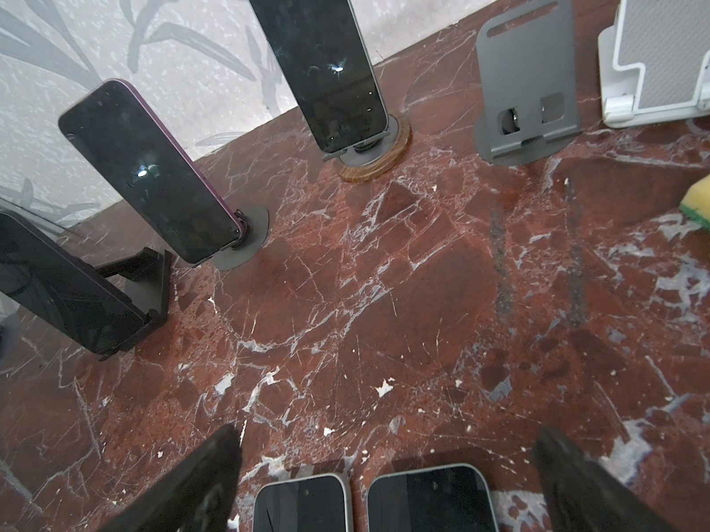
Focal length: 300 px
Operator: From the camera's view, if a tape measure were pulled out from the gripper to reach the purple-edged phone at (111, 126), which way would it extend, right or left?
Robot: left
Operator: To slide the purple-edged phone toward the centre of the photo, which side of it should you push on, right or left?
Robot: left
Operator: For someone standing in front of the camera and facing it, is the black stand at (143, 268) to their right or left?
Robot: right
